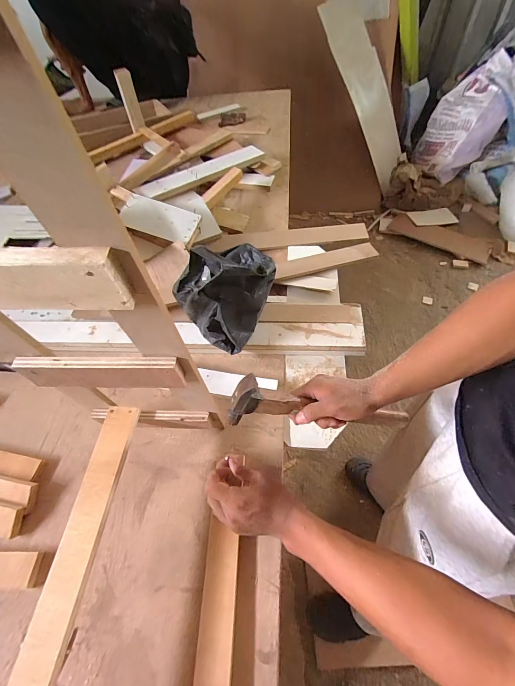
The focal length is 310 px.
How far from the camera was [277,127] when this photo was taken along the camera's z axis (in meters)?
1.189

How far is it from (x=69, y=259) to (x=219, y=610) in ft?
1.580

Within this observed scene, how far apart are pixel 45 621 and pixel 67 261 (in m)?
0.426

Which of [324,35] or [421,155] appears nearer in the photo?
[324,35]

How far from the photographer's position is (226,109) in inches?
48.43

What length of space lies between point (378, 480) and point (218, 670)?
783 mm

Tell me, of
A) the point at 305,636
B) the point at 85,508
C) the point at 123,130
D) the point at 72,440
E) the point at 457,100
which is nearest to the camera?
the point at 85,508

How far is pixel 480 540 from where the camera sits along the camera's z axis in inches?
17.06

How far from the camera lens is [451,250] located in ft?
5.827

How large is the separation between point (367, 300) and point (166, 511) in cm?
141.9

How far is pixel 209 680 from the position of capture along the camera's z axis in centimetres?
39.0

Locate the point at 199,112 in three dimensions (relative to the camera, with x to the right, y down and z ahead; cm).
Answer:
(-23.5, -93.6, 126.3)

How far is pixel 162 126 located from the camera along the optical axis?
3.734 feet

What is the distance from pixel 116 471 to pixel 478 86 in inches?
110.69

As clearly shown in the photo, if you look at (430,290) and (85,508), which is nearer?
(85,508)

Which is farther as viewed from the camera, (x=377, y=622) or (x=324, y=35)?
(x=324, y=35)

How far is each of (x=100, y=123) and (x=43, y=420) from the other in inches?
49.74

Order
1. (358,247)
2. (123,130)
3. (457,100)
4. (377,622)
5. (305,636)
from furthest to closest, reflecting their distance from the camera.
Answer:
1. (457,100)
2. (123,130)
3. (305,636)
4. (358,247)
5. (377,622)

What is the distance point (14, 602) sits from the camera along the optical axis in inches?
17.84

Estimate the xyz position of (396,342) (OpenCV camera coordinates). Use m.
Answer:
(0.664, -0.001, 1.480)

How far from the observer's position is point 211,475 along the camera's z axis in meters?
0.447

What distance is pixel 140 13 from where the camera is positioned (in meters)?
1.172

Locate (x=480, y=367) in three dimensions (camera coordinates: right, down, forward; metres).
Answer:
(0.285, 0.031, 0.396)
